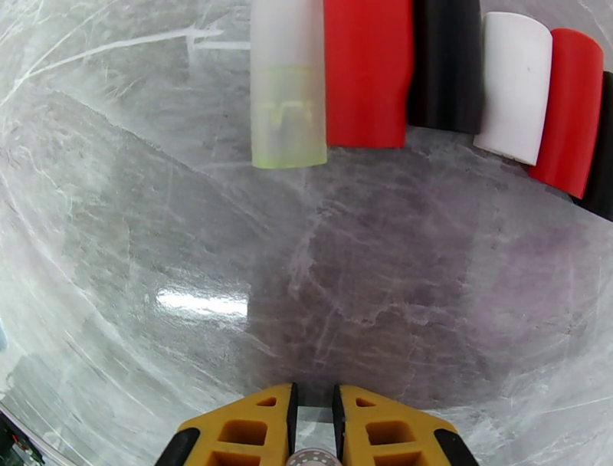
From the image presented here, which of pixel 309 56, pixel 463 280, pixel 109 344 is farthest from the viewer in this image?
pixel 109 344

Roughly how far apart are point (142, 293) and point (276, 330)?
43 millimetres

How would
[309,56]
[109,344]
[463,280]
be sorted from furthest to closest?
[109,344], [463,280], [309,56]

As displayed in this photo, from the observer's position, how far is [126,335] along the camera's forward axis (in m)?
0.094

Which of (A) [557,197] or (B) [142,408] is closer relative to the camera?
(A) [557,197]

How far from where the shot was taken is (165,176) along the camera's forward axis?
2.94 inches

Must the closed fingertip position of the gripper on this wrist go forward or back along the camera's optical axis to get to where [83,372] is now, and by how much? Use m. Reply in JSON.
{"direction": "forward", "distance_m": 0.018}

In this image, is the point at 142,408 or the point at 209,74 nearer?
the point at 209,74

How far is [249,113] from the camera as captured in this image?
68 millimetres

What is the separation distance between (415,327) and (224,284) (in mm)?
52

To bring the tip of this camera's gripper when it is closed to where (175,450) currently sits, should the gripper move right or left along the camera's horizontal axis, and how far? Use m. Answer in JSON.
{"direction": "left", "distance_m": 0.031}

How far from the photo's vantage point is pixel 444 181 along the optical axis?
0.068m

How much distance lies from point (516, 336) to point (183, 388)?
11.2 centimetres

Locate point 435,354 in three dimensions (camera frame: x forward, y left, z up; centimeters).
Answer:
(8.3, -3.4, -3.4)

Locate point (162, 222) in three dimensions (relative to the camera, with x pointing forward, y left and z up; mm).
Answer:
(79, 40, 3)

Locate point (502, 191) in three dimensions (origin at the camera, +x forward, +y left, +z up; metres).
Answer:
(0.067, -0.045, 0.010)

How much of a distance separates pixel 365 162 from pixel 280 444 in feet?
0.209

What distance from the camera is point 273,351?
3.45 inches

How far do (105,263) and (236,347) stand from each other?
4.9cm

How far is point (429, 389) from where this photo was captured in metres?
0.088

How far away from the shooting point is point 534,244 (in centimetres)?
7.0

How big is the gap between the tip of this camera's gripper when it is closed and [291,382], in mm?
10

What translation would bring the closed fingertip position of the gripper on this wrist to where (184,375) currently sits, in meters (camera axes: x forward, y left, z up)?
(0.006, 0.047, 0.001)

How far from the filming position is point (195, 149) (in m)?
0.072

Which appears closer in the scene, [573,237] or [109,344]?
[573,237]

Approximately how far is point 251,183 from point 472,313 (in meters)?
0.066

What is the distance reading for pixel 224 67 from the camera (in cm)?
6.5
